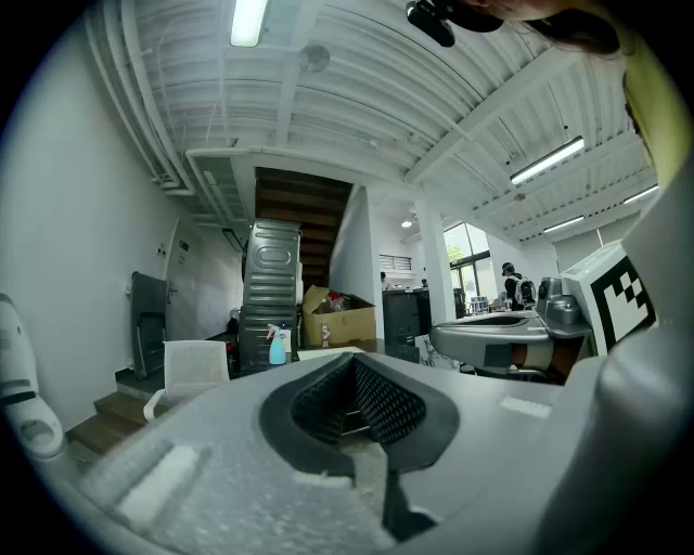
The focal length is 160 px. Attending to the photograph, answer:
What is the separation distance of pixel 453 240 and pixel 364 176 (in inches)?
258.31

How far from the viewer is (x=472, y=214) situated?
106.43 inches

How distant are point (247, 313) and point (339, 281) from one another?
167.7 cm

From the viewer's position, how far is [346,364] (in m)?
0.096

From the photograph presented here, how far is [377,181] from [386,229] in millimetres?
4787

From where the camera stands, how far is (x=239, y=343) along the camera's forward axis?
117.9 centimetres

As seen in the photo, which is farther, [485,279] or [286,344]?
[485,279]

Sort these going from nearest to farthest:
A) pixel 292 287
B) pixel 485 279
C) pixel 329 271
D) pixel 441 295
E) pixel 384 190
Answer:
pixel 292 287 → pixel 441 295 → pixel 384 190 → pixel 329 271 → pixel 485 279

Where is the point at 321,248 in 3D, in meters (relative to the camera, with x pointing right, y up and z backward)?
(-0.485, 0.448, -2.763)

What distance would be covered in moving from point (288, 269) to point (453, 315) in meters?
1.970

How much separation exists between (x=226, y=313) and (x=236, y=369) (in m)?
3.146

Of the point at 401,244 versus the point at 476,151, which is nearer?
the point at 476,151

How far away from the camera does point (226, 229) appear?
102.72 inches

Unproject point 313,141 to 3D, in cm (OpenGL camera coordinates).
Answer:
(-39.5, 147.4, -149.1)

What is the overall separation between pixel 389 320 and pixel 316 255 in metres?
1.787

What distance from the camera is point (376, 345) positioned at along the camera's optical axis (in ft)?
3.799

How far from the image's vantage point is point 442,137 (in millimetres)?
1392

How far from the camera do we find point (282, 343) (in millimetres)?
771

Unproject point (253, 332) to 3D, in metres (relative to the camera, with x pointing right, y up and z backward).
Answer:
(-0.827, -0.494, -1.243)

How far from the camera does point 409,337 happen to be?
1856 mm

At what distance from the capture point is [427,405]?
1.99 inches

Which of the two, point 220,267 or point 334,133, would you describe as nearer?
point 334,133

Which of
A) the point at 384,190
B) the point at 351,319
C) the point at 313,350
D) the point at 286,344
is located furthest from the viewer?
the point at 384,190
